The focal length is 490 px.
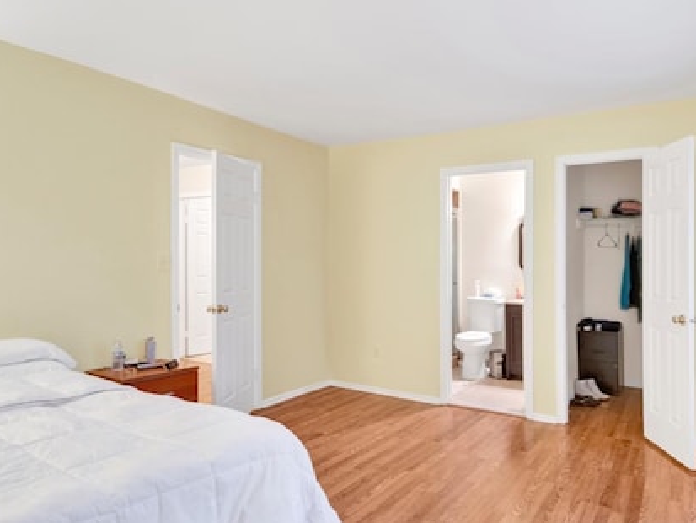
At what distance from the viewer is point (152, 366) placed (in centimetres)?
339

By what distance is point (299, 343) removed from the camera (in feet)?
16.7

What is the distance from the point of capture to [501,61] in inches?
119

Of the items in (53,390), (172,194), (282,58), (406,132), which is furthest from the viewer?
(406,132)

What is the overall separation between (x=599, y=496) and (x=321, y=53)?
307 cm

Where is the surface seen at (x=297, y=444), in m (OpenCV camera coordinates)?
(-0.19, 0.72, 1.96)

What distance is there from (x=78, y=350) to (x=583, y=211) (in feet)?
15.6

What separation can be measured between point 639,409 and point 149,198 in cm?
458

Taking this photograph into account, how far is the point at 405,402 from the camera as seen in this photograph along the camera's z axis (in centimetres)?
479

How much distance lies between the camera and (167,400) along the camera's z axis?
2288mm

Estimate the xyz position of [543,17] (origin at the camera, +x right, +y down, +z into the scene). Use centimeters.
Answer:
(101, -125, 249)

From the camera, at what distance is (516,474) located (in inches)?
121

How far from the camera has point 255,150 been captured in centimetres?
462

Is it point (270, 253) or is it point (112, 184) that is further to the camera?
point (270, 253)

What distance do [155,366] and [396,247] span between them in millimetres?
2547

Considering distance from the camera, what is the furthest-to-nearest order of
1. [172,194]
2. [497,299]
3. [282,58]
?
[497,299] → [172,194] → [282,58]

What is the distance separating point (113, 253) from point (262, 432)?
226 centimetres

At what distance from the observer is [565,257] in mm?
4044

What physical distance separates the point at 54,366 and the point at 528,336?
3.44 metres

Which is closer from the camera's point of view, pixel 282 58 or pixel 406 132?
pixel 282 58

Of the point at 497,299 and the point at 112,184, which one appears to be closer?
the point at 112,184

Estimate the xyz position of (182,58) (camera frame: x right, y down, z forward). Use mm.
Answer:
(-1013, -1259, 3193)

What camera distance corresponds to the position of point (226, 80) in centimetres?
353
